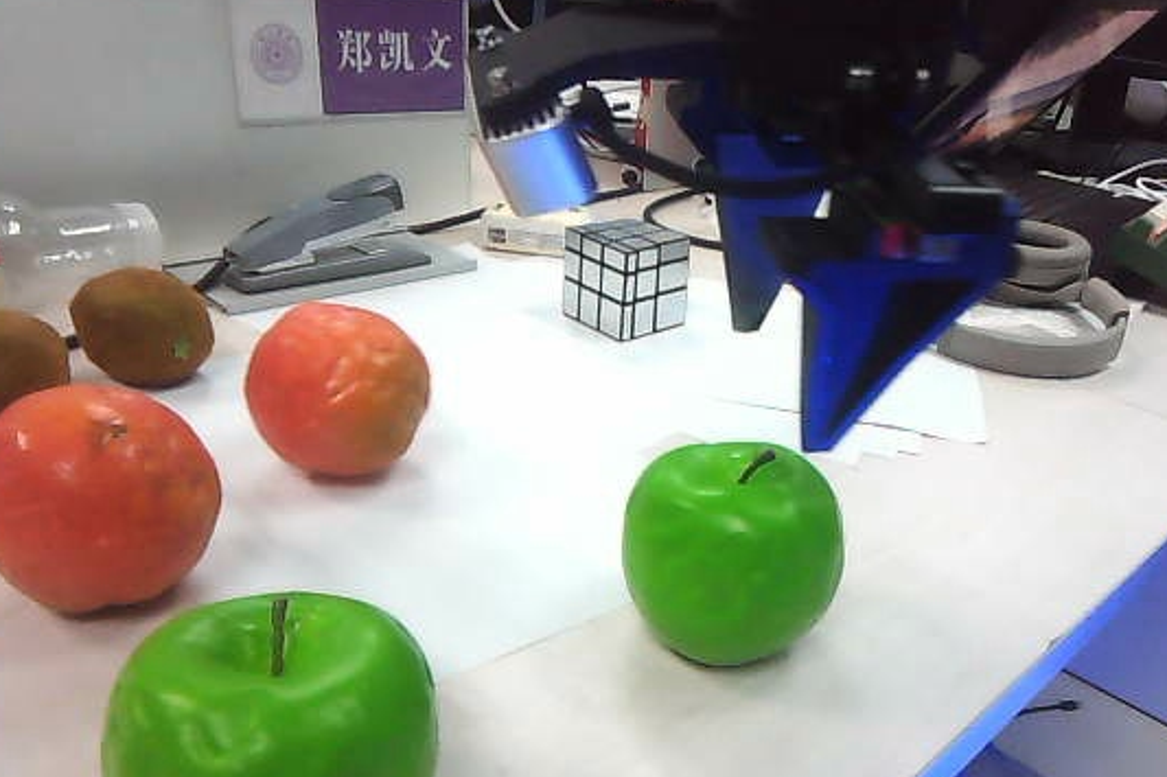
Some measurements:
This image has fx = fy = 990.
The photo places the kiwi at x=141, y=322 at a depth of 485 mm.
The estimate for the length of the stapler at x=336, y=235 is 111 mm.
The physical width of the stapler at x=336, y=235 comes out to 51 mm.
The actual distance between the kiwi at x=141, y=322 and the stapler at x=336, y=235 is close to 187 mm.
